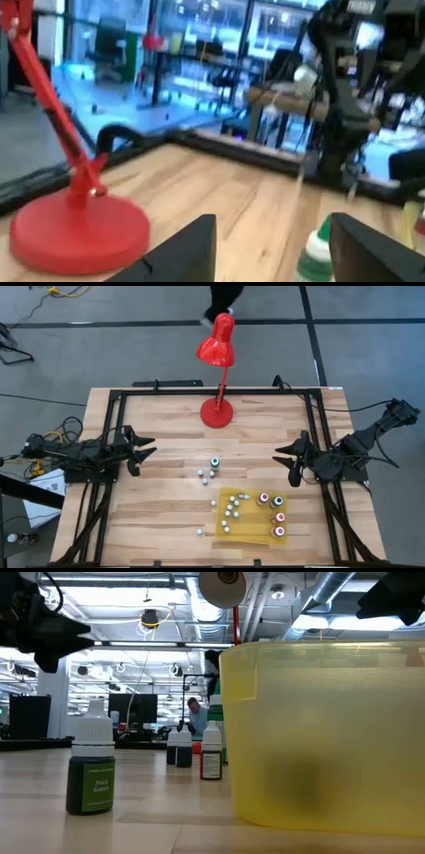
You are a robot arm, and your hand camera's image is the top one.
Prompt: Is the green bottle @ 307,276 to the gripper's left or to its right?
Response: Right.

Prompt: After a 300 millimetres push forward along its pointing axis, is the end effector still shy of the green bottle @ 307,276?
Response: No.

